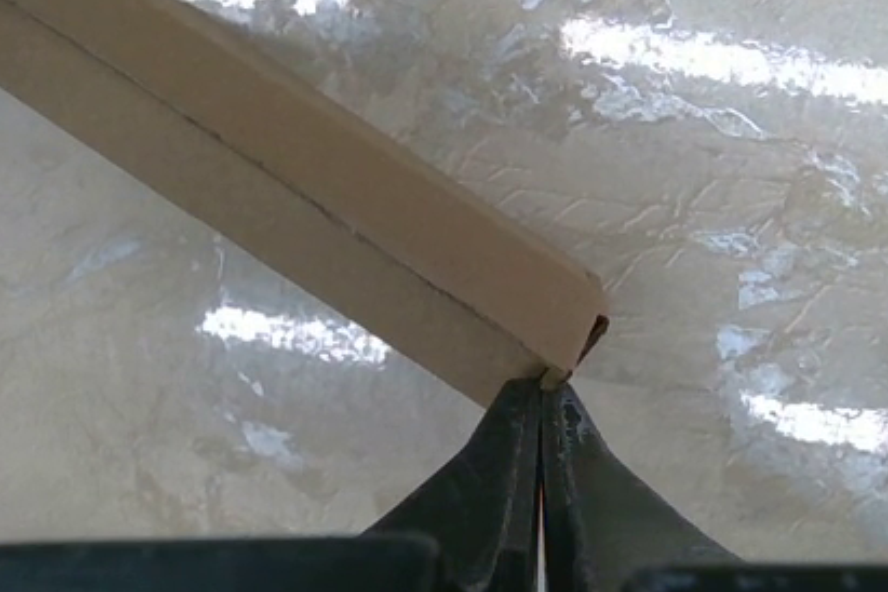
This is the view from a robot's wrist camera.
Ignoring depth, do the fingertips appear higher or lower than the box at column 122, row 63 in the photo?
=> Lower.
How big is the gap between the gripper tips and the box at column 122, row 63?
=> About 3.6 inches.
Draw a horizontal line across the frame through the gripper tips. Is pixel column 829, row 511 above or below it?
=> Below.
